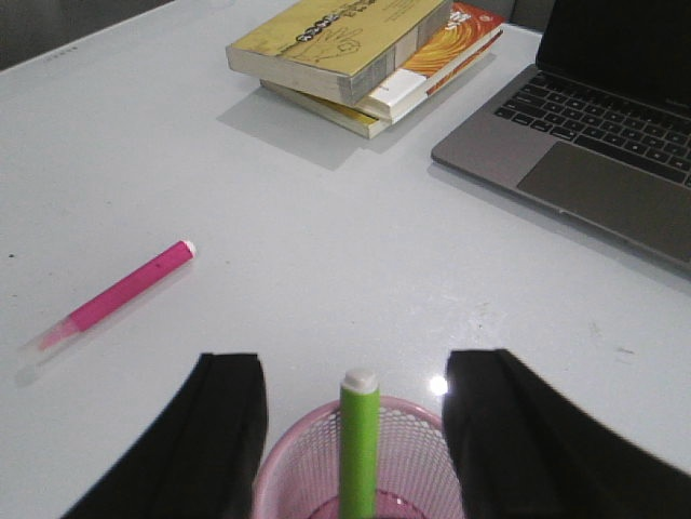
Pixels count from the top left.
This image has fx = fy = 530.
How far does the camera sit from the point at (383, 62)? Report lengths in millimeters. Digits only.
481
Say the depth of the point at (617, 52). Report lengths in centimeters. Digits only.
51.9
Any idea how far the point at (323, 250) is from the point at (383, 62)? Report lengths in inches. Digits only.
7.5
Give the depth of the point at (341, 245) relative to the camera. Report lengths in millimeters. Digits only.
411
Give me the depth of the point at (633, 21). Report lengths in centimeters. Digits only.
49.8
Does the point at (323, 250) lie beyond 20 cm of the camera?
Yes.
